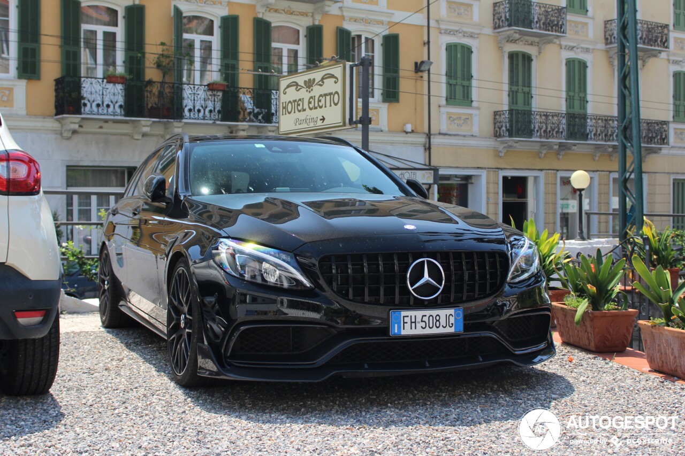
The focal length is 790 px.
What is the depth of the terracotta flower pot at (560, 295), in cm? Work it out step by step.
Edges: (549, 293), (570, 293)
Actual size ≈ 17.8 cm
Size in the image = 570 − 549 = 21 px
Distance = focal length × actual size / size in the image = 790 × 17.8 / 21 = 669.6 cm
